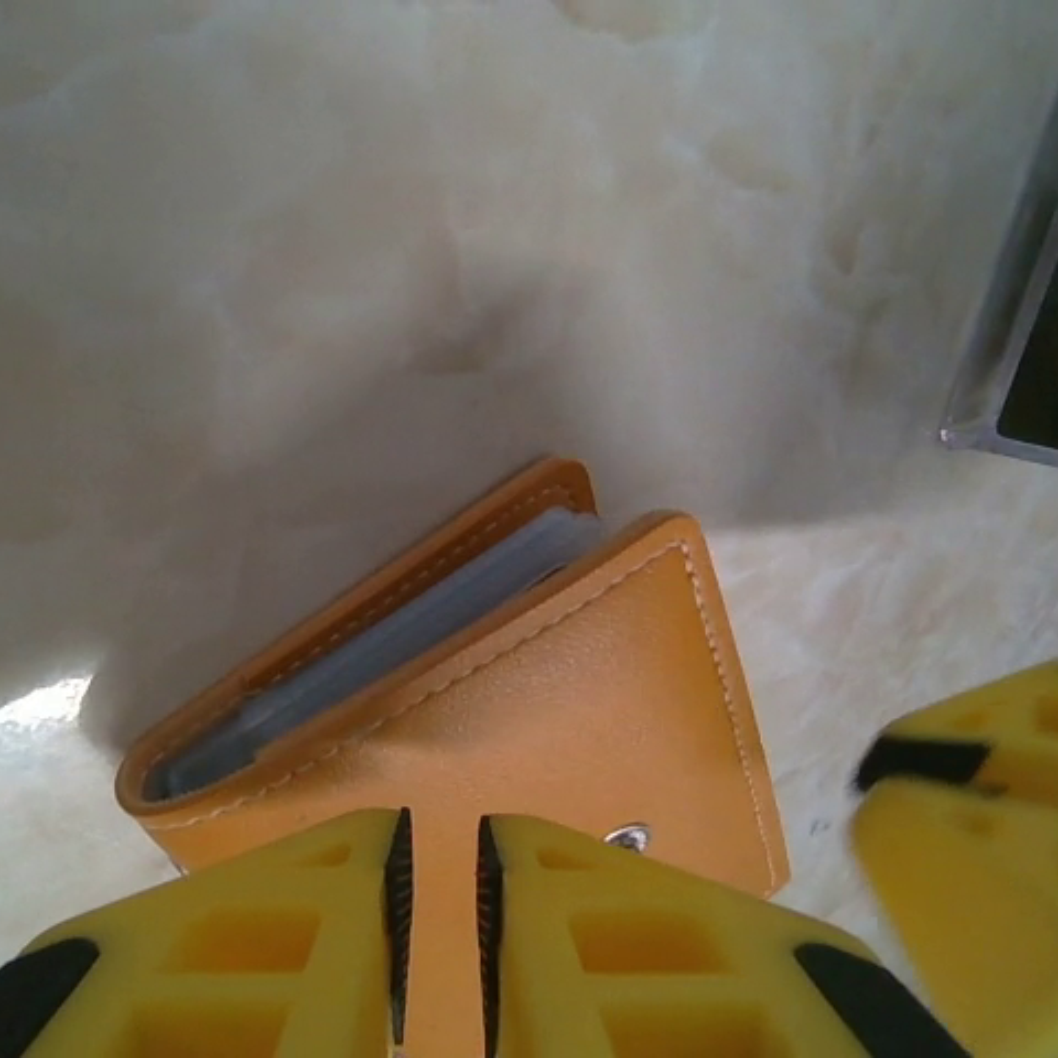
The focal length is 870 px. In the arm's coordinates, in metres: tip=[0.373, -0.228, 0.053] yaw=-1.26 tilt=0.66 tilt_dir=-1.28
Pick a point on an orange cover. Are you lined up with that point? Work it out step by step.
Orange cover: pixel (594, 710)
Where the gripper would land, going straight down: (378, 784)
Offset right in the picture ≈ 0.028 m
Offset up in the picture ≈ 0.003 m
Picture right, in the arm's axes = (cos(yaw), sin(yaw)) = (cos(-1.26), sin(-1.26)) = (0.306, -0.952)
Picture up, in the arm's axes = (-sin(yaw), cos(yaw)) = (0.952, 0.306)
Move = offset right × picture right + offset up × picture up = 0.028 × (0.306, -0.952) + 0.003 × (0.952, 0.306) = (0.011, -0.026) m
New position = tip + move = (0.373, -0.228) + (0.011, -0.026) = (0.384, -0.254) m
Distance to move = √(0.011² + (-0.026)²) = 0.028 m
Lined up (within 0.02 m)? 0.028 ≥ 0.02, so no
